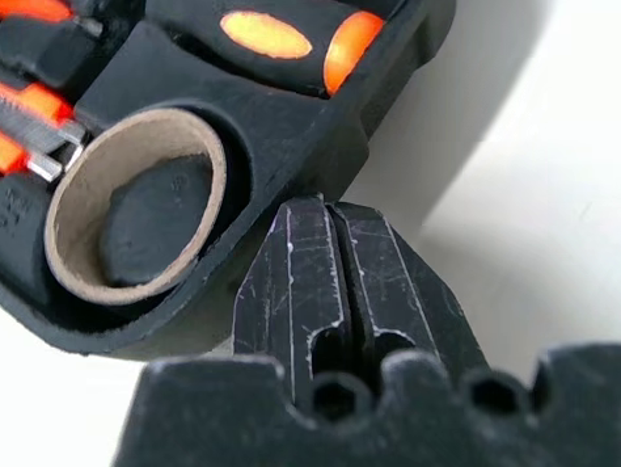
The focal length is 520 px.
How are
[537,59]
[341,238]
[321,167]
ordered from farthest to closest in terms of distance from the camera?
[537,59]
[321,167]
[341,238]

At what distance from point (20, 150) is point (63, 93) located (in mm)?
29

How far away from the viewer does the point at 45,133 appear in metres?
0.154

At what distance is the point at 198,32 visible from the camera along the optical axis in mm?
143

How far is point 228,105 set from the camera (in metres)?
0.130

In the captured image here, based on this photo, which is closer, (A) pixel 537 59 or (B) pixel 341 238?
(B) pixel 341 238

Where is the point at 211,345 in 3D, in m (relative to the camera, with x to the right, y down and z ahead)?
(-0.022, 0.025, 0.118)

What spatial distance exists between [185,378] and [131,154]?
97 mm

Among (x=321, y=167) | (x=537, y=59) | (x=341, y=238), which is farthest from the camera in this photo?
(x=537, y=59)

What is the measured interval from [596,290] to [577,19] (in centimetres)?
8.2

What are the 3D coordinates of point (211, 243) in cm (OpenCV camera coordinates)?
(-2.2, 0.2, 11.3)

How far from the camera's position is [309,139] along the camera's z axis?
0.107 m

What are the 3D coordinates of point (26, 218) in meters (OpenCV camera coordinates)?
(-0.078, -0.004, 0.138)

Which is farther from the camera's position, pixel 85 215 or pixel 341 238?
pixel 85 215

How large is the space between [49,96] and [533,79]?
0.502 feet

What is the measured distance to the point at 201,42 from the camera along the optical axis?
0.143m

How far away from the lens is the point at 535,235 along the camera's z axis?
0.133 meters

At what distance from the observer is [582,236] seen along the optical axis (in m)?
0.130

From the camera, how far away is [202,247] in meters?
0.113

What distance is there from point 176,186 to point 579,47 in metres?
0.121

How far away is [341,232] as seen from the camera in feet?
0.278

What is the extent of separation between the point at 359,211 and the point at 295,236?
0.79 inches
